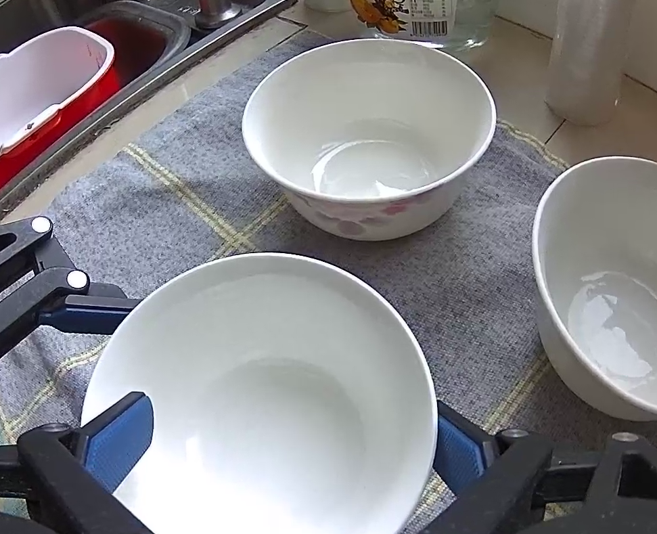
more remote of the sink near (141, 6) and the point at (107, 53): the sink near (141, 6)
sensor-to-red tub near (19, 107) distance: 432 mm
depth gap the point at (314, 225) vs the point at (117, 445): 141 mm
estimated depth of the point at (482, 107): 210 mm
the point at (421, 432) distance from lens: 120 mm
